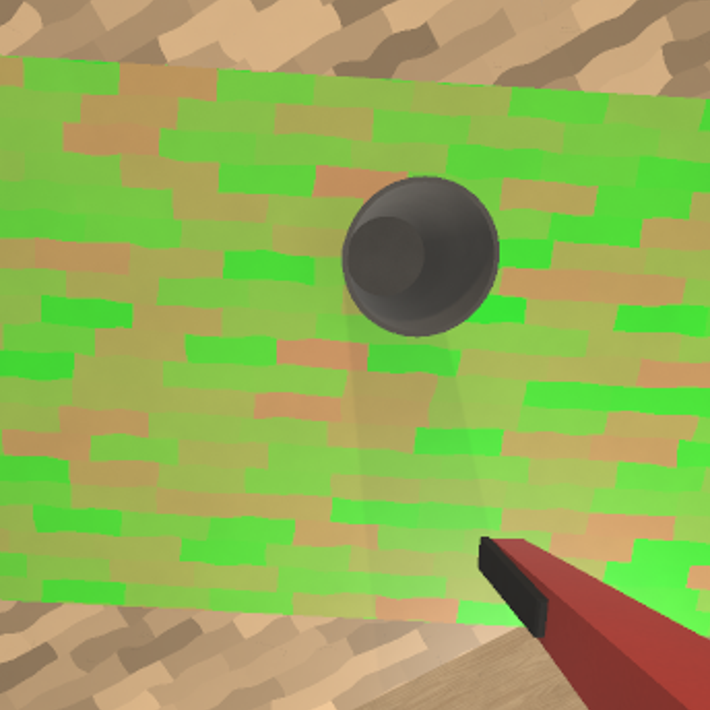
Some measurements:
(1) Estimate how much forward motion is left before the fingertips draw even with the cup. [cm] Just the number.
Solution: 35.8
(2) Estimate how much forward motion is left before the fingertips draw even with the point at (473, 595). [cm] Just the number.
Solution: 36.7
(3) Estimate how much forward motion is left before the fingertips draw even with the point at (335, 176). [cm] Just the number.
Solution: 36.3
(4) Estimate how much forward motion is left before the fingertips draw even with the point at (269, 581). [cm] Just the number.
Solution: 37.0
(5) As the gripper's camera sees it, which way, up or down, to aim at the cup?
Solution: up
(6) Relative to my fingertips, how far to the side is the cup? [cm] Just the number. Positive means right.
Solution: 12.5
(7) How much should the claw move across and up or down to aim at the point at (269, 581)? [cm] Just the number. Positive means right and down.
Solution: 2.6, 17.3
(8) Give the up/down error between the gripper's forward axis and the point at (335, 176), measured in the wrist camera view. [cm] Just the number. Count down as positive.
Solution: -11.5
